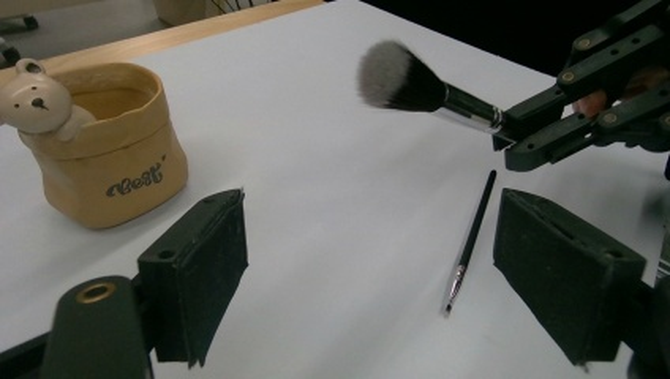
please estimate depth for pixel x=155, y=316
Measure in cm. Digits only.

6.6

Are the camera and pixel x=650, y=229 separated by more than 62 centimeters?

Nope

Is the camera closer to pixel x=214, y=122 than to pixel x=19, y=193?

Nope

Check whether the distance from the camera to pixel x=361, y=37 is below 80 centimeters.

Yep

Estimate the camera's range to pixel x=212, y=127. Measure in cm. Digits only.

30.8

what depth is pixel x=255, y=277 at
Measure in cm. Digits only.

21.1

